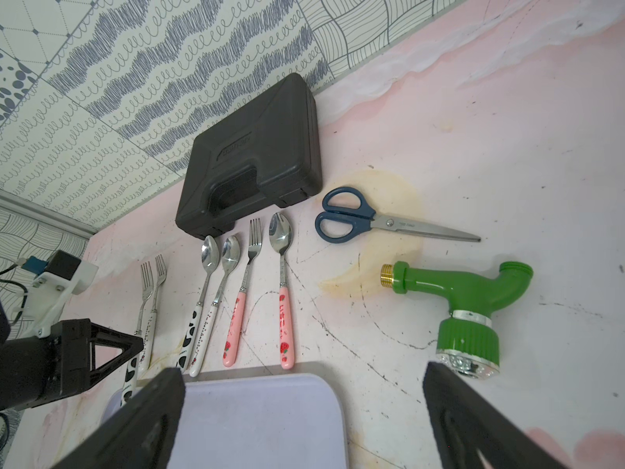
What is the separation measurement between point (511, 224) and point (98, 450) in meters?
0.28

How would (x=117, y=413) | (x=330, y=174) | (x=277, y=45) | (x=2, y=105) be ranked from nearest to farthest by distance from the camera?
1. (x=117, y=413)
2. (x=330, y=174)
3. (x=277, y=45)
4. (x=2, y=105)

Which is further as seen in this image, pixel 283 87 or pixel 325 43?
pixel 325 43

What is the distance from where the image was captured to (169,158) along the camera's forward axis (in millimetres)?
581

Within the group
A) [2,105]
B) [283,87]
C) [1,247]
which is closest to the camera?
[283,87]

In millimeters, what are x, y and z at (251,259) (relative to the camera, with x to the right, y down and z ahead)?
(-86, 32, 364)

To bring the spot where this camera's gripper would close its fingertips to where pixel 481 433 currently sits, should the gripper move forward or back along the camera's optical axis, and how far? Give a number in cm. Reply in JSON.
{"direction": "back", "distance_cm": 2.7}

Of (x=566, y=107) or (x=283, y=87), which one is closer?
(x=566, y=107)

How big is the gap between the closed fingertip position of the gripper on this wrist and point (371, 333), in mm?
169

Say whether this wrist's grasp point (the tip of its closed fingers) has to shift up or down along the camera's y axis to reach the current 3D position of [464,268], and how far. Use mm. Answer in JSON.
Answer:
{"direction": "up", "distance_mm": 22}

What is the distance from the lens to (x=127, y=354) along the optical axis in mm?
321

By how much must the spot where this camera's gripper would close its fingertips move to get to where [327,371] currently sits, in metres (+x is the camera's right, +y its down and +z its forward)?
(0.018, 0.074, 0.161)

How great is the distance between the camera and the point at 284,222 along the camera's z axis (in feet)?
1.13

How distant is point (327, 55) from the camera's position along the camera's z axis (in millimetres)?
441

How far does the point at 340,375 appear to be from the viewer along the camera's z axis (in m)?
0.25

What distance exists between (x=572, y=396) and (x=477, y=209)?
140 millimetres

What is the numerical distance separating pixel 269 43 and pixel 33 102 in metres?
0.44

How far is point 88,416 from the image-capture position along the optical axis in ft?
1.33

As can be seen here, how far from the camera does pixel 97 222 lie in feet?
2.40

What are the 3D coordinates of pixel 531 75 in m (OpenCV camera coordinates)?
(0.224, -0.152, 0.277)

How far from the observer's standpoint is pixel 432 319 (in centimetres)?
23.1

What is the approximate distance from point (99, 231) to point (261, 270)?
2.326 feet

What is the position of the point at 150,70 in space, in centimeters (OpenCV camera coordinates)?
(-27.8, -26.1, 43.1)

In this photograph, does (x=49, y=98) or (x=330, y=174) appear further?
(x=49, y=98)

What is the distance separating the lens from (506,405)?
0.19 metres

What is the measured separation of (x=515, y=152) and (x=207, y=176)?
1.249 ft

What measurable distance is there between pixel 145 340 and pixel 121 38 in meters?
0.44
